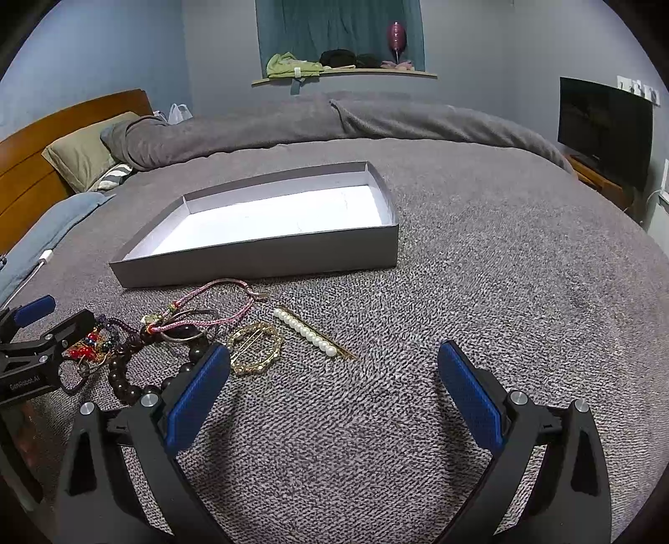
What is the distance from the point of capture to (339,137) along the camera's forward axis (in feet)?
2.241

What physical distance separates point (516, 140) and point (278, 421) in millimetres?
902

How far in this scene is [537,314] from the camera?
0.144 metres

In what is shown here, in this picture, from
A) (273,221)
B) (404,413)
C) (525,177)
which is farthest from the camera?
(525,177)

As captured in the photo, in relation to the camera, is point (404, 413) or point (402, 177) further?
point (402, 177)

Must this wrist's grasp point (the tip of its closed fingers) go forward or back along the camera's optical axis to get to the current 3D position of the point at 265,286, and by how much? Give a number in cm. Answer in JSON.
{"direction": "forward", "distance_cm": 6.7}

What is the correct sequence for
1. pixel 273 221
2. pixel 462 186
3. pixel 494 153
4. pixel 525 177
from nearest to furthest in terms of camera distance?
pixel 273 221 < pixel 462 186 < pixel 525 177 < pixel 494 153

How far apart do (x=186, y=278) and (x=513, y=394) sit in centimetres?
24.8

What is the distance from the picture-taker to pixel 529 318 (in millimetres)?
142

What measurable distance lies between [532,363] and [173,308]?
0.876 feet

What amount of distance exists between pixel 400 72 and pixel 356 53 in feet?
1.718

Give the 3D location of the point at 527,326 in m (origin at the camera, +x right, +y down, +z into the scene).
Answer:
(0.136, 0.037, 0.138)

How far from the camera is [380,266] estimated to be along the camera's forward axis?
199mm

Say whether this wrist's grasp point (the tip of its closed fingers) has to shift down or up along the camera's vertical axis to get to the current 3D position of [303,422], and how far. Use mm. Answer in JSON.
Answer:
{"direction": "down", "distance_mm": 37}

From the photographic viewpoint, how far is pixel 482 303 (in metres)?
0.158

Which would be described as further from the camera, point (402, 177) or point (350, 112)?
point (350, 112)

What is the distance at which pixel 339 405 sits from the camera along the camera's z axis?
117 mm

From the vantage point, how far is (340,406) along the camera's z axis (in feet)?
0.381

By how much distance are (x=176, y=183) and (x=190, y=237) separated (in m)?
0.389

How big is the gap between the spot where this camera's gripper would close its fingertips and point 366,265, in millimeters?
85

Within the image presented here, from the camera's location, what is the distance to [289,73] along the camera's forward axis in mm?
1690

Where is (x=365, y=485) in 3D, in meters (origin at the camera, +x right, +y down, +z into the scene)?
(0.015, 0.093, 0.083)

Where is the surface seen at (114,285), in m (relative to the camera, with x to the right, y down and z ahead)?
(-0.266, 0.015, 0.230)

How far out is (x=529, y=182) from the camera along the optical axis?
1.143 feet

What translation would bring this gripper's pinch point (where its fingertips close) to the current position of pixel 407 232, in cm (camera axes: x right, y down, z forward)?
(7.1, -7.6, 10.7)

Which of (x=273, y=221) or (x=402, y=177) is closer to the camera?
(x=273, y=221)

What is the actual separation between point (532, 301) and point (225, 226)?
0.331m
